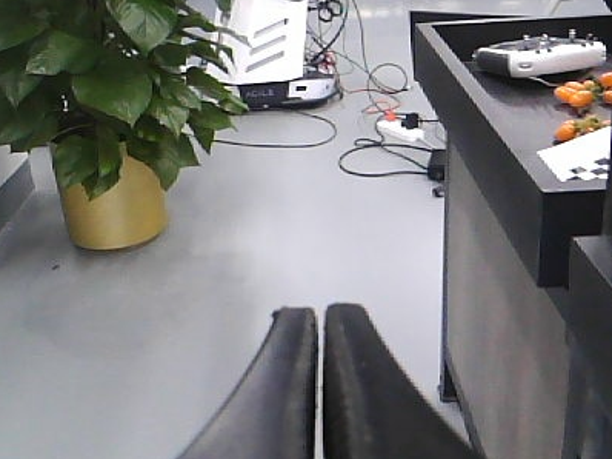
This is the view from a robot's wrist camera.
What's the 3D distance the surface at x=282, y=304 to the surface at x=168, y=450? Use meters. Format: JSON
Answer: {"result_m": 0.53}
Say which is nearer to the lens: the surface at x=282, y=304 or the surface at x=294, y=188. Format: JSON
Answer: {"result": "surface at x=282, y=304"}
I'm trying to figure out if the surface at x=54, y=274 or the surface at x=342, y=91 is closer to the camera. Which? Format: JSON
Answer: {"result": "surface at x=54, y=274"}
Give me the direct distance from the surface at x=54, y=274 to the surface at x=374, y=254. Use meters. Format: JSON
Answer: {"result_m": 0.88}
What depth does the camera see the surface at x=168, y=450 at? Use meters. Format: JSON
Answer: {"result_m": 1.49}
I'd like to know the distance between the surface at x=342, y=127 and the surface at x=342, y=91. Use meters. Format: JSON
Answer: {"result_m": 0.49}
